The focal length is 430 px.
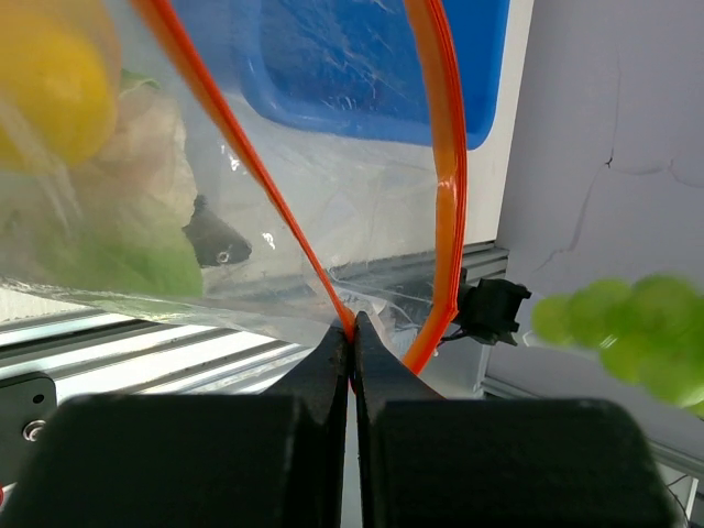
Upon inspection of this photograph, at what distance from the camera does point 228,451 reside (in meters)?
0.030

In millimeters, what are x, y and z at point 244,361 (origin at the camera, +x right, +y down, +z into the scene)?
(-107, 94, 405)

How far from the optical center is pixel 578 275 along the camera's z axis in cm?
80.1

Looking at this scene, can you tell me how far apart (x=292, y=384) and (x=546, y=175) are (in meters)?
0.844

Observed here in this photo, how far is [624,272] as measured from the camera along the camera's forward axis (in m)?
0.752

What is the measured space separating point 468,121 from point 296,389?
395 mm

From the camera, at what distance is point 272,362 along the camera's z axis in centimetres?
43.2

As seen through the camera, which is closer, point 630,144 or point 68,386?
point 68,386

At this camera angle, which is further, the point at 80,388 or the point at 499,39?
the point at 499,39

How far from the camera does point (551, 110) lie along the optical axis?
31.17 inches

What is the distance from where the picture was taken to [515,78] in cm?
74.3

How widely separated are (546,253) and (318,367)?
0.833 meters

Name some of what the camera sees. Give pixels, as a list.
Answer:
- grey fish [215,240]

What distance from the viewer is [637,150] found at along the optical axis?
0.716 meters

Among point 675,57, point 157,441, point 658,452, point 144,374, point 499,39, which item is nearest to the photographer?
point 157,441

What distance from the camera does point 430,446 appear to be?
3.0 cm

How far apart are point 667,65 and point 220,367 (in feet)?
2.633

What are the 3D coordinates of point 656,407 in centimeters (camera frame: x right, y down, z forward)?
(53.4, 25.9, 74.4)
